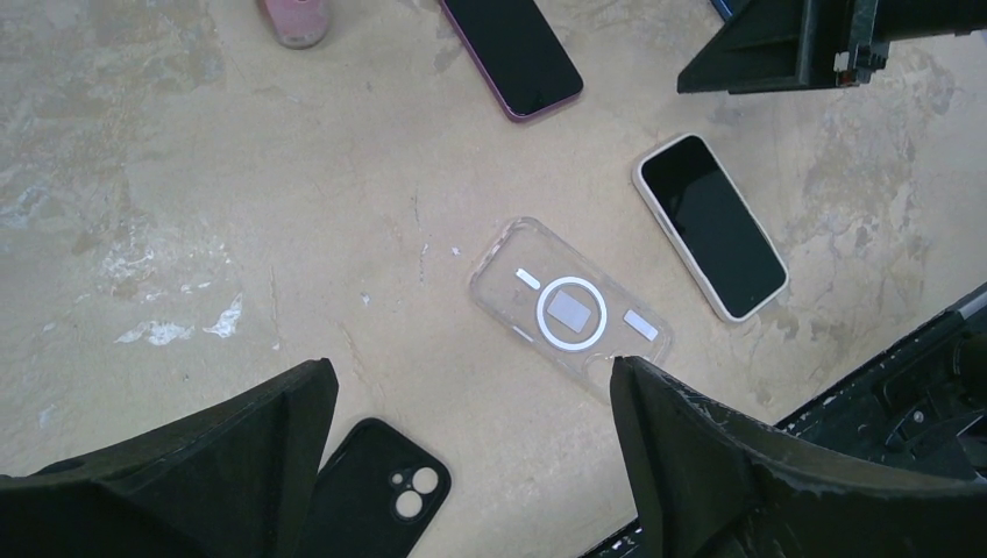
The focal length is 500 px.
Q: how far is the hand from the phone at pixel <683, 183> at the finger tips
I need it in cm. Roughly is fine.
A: Roughly 31 cm
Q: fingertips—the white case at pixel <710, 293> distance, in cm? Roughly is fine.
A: Roughly 30 cm
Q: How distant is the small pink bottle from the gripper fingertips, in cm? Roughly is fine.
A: Roughly 30 cm
